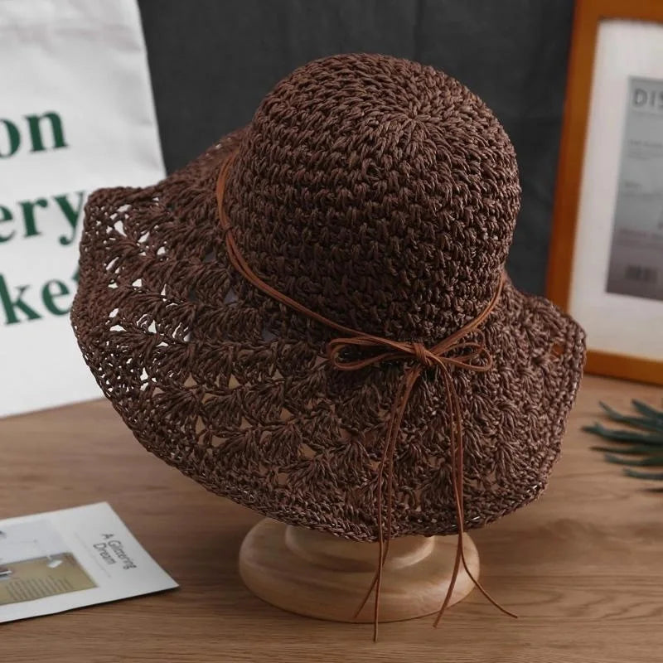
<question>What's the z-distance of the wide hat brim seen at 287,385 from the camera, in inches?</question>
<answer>46.5 inches</answer>
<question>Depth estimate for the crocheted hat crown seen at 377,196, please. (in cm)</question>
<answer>113.6 centimeters</answer>
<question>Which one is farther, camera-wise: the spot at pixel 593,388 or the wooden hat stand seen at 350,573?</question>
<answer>the spot at pixel 593,388</answer>
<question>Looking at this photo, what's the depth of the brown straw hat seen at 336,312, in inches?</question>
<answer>46.3 inches</answer>
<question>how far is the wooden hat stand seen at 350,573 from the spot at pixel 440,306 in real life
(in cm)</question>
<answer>20.9 centimeters</answer>
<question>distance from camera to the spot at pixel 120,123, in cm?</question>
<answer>156.1 centimeters</answer>
